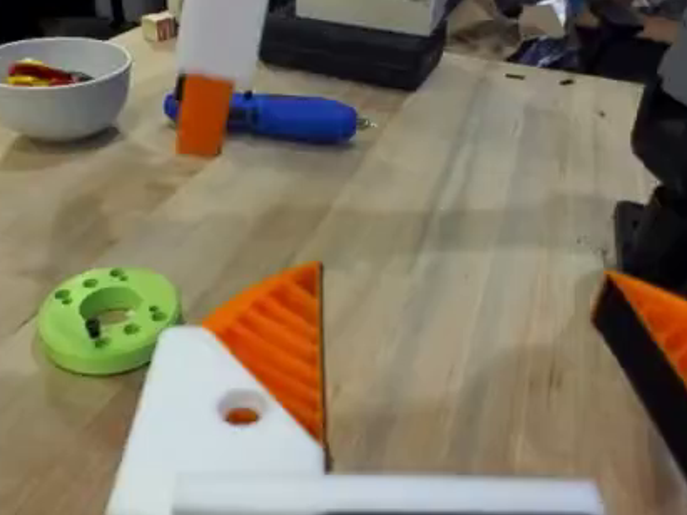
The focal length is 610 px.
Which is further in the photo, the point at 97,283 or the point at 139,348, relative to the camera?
the point at 97,283

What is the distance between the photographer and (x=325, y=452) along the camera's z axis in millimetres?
131

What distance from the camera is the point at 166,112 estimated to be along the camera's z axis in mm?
648

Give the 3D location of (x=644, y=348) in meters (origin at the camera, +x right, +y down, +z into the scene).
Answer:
(0.085, 0.026, 0.175)

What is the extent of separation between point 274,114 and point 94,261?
0.845 feet

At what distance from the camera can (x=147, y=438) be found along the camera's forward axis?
0.12 metres

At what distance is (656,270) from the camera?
0.46m

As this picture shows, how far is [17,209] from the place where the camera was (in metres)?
0.51

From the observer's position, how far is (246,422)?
13.7 cm

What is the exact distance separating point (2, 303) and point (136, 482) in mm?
358

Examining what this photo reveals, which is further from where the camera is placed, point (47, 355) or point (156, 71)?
point (156, 71)

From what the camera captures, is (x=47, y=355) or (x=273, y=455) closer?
(x=273, y=455)

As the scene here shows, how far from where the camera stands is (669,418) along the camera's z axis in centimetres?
16.6

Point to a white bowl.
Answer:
(49, 82)

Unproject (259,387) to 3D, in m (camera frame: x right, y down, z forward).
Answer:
(-0.019, 0.030, 0.141)

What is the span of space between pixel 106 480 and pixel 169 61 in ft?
2.18

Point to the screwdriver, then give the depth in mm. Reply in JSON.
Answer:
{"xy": [264, 116], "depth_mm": 631}

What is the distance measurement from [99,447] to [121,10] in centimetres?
317.2

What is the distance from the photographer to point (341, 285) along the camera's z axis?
459 millimetres
